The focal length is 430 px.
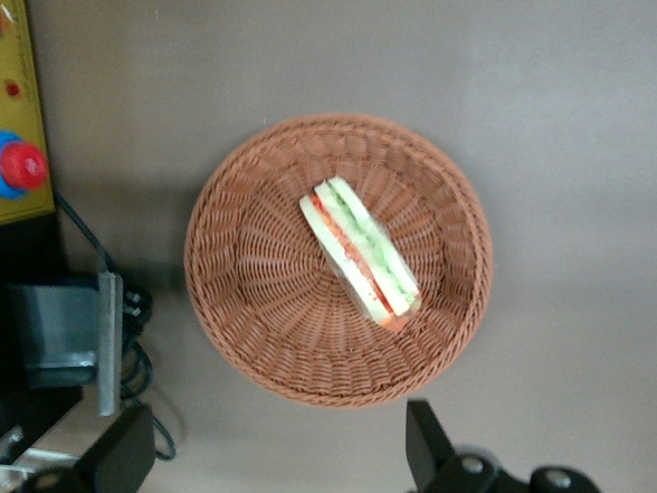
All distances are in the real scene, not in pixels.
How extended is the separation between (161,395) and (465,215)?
40.9cm

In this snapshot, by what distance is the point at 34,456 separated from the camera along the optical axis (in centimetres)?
55.4

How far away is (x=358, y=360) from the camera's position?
474mm

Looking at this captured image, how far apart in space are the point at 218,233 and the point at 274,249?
0.193 ft

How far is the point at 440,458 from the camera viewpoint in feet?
0.368

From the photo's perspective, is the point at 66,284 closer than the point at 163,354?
Yes

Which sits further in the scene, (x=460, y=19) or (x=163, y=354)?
(x=163, y=354)

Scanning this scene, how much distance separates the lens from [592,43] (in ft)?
1.296

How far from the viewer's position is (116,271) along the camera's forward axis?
1.596ft

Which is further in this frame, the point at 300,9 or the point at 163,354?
the point at 163,354

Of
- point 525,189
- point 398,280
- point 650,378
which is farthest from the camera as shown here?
point 650,378

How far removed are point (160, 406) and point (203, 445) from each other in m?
0.074

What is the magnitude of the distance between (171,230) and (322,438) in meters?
0.304

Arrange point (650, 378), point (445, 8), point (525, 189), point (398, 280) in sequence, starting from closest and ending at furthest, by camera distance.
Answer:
point (398, 280), point (445, 8), point (525, 189), point (650, 378)

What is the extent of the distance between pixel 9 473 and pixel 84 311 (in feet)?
0.980

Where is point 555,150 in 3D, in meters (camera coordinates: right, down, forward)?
(0.224, -0.094, 0.420)

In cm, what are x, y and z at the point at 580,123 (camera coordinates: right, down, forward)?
(24.4, -11.9, 41.3)

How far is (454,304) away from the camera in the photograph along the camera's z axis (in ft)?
1.411

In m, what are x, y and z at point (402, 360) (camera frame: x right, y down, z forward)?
(0.079, 0.121, 0.452)

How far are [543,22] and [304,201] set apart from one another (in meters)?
0.273

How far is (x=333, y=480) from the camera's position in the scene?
53.8 cm

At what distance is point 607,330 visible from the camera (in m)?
0.462

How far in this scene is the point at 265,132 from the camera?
384 mm
